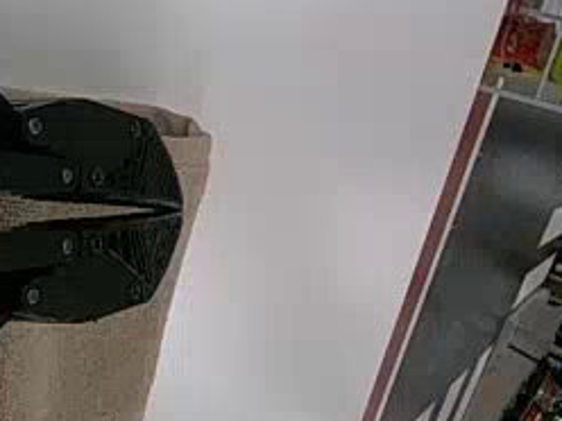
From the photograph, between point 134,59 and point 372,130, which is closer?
point 134,59

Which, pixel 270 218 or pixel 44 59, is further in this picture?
pixel 270 218

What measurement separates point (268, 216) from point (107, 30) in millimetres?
165

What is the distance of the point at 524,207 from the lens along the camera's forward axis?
4.534 meters

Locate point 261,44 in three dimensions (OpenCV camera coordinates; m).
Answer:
(-0.010, -0.098, 0.292)

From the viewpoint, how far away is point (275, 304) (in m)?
0.409

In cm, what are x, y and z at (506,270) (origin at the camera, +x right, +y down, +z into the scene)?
(245.4, 65.6, 506.6)

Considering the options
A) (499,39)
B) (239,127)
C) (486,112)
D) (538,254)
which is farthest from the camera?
(538,254)

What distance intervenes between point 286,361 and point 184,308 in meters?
0.161

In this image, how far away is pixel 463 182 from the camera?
3.027 metres

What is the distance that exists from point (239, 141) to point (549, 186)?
565.8 centimetres

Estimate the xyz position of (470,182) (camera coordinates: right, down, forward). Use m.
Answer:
(1.266, -0.190, 3.147)

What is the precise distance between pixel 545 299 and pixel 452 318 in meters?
4.731

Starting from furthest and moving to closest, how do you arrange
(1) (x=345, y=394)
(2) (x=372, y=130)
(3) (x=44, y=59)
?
(1) (x=345, y=394) > (2) (x=372, y=130) > (3) (x=44, y=59)

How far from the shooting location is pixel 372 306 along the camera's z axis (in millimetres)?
550

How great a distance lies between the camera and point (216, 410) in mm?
411

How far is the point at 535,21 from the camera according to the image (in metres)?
1.310

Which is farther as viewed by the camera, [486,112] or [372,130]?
[486,112]

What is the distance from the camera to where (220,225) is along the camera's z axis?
0.330 meters

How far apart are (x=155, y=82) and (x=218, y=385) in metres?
0.247

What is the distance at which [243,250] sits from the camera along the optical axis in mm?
355

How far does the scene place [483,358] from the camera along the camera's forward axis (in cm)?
608.2

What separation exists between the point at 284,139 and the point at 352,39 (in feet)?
0.287
